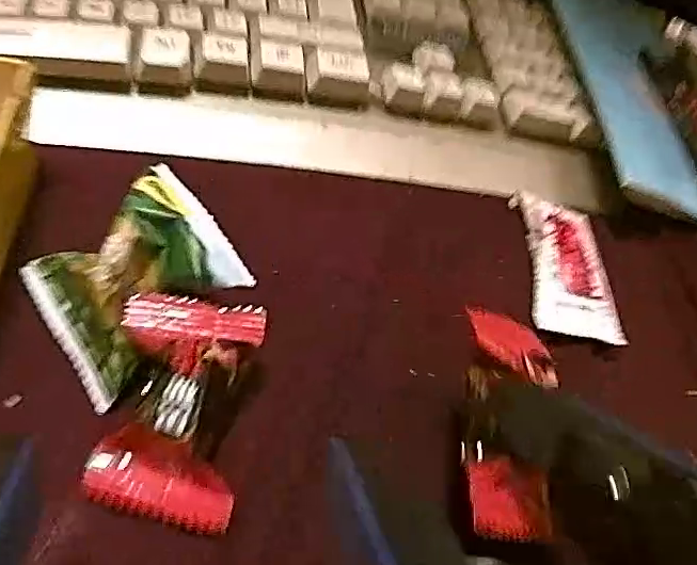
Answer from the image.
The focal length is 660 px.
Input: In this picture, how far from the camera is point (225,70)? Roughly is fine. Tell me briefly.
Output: Estimated at 248 mm.
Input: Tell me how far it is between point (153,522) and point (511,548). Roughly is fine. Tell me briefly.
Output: 103 mm or so.
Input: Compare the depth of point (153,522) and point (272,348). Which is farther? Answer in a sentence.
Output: It's point (272,348).
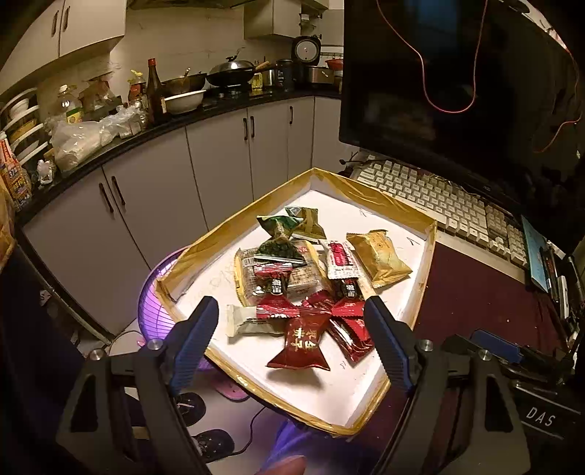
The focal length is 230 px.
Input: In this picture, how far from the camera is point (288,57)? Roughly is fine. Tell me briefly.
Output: Estimated at 1635 mm.
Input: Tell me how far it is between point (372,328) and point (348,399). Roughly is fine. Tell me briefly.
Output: 111 mm or so.
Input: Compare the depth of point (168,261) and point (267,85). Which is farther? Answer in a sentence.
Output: It's point (267,85).
